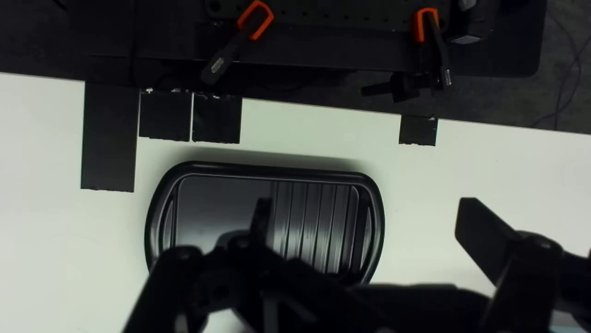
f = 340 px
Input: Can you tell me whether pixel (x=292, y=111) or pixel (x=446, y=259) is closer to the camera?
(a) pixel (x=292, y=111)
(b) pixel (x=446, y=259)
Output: a
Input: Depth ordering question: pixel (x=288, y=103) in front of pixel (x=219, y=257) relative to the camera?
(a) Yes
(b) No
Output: b
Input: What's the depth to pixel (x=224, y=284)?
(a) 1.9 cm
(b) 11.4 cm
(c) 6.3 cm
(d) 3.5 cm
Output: b
